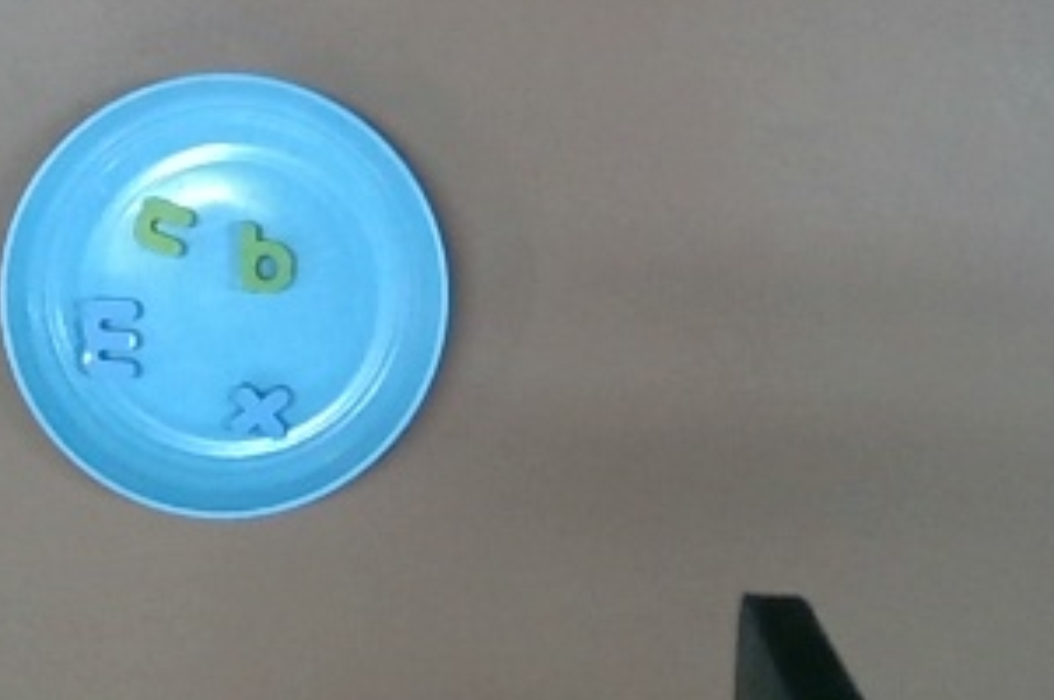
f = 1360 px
| true width of the blue plate (millimetres) | 201 |
